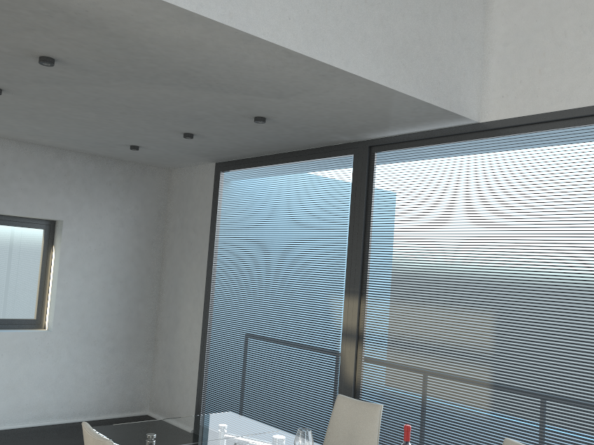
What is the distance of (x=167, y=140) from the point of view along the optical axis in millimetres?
5338

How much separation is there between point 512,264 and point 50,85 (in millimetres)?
3047

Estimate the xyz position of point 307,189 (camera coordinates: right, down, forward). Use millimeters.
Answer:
(90, -279, 5226)

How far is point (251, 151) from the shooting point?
5.55 metres

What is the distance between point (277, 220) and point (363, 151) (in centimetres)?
112

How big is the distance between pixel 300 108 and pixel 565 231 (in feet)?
5.73

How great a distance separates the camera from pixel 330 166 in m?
5.05

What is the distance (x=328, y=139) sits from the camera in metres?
4.85

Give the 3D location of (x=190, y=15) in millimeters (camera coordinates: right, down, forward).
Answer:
(-453, -880, 2627)

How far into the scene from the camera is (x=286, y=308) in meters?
5.27

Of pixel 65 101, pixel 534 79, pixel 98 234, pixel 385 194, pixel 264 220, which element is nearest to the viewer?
pixel 534 79

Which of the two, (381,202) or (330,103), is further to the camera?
(381,202)

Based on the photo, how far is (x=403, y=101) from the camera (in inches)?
145

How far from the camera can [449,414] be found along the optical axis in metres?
3.98

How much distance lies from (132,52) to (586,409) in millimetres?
3062

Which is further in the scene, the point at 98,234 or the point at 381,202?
the point at 98,234

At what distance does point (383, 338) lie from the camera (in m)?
4.48

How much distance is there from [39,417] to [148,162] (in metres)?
2.75

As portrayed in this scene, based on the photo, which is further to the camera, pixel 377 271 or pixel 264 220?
pixel 264 220

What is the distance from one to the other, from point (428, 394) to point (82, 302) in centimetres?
373

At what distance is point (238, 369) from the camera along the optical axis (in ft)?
18.6

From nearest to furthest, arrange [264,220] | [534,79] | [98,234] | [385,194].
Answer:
[534,79]
[385,194]
[264,220]
[98,234]

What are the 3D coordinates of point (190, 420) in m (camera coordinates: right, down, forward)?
(-0.62, 1.16, 3.62)
